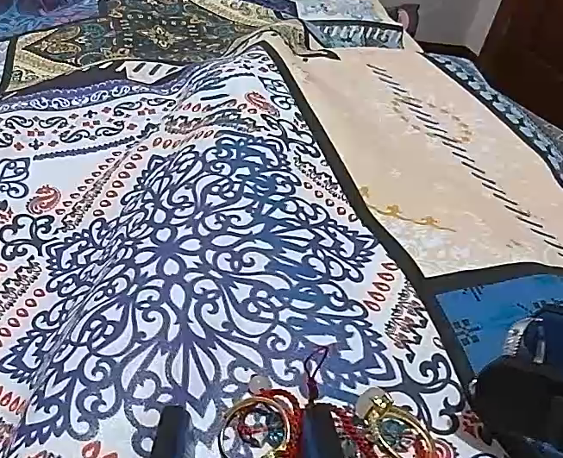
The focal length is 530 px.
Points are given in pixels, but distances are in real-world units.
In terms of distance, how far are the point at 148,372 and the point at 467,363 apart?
93mm

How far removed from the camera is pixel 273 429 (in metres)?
0.122

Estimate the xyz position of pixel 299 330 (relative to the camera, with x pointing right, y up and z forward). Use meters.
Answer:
(0.005, -0.028, 0.143)

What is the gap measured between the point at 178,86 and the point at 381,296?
6.98 inches

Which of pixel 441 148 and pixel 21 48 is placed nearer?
pixel 441 148

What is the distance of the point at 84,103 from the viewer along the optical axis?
10.35 inches

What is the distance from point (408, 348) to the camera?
0.147m

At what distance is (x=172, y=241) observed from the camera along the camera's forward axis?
0.159 m

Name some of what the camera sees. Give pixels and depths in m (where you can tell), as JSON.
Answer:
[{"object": "patterned bedspread", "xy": [162, 254], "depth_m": 0.154}, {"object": "gold-and-red ring", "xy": [259, 445]}]

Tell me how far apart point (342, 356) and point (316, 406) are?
2.6 centimetres

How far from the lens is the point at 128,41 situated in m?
0.366

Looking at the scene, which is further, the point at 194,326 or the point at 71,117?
the point at 71,117

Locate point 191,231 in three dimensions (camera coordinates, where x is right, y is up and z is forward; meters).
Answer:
(-0.028, -0.001, 0.162)

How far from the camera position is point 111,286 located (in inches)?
5.86

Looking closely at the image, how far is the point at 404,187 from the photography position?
22.1 cm

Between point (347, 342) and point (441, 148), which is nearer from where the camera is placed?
point (347, 342)

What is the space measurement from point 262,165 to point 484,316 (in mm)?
94

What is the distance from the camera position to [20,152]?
231 millimetres
